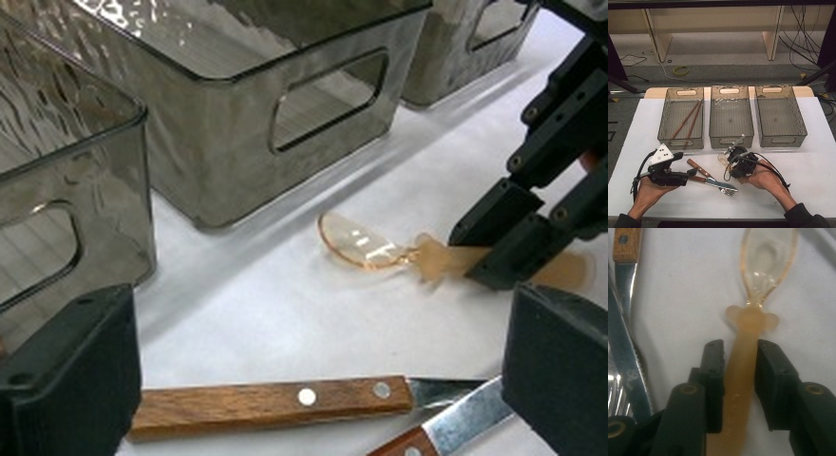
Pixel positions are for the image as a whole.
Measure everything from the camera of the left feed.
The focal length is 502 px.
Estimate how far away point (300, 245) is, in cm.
23.7
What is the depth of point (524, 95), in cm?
36.3
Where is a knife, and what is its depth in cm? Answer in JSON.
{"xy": [268, 406], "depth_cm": 16.9}
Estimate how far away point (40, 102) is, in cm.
21.3
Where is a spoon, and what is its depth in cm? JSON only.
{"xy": [365, 245], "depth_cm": 24.2}
